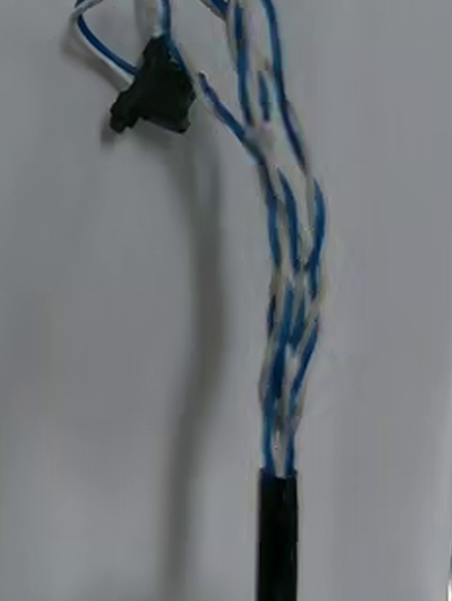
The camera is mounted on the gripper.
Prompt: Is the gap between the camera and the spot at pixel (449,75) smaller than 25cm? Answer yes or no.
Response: Yes.

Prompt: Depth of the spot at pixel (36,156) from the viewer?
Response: Approximately 11.4cm.

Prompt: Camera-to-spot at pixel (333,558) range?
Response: 14.1cm or so.

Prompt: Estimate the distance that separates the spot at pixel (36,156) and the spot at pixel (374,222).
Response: approx 5.5cm

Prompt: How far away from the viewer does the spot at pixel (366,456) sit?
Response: It's roughly 13.8cm from the lens.

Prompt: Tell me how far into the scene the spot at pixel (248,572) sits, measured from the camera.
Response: The camera is 13.8cm from the spot at pixel (248,572).

